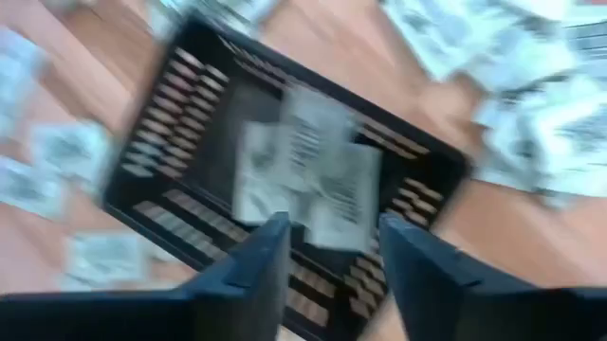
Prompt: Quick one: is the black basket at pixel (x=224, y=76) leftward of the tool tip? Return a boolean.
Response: True

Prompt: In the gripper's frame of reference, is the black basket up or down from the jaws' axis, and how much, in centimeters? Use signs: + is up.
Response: 4.3

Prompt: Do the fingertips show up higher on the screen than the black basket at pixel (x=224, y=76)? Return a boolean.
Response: False

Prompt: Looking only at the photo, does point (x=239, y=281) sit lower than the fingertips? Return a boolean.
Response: True

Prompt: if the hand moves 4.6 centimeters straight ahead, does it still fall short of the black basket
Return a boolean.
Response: True

